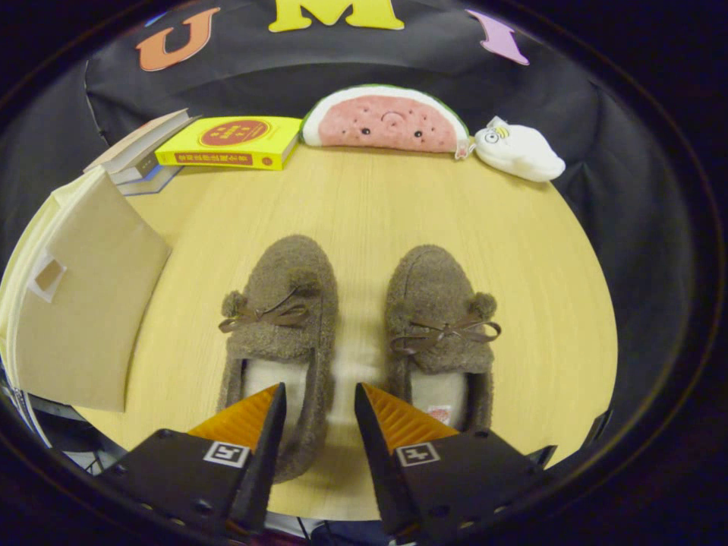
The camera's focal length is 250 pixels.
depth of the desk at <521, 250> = 0.290 metres
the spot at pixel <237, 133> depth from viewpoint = 0.339 metres
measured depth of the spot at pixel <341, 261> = 0.255 metres
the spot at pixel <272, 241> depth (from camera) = 0.265 metres
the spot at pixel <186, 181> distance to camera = 0.344 metres
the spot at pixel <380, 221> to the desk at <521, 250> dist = 0.205 metres
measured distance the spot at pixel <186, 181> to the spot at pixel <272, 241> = 0.294 metres
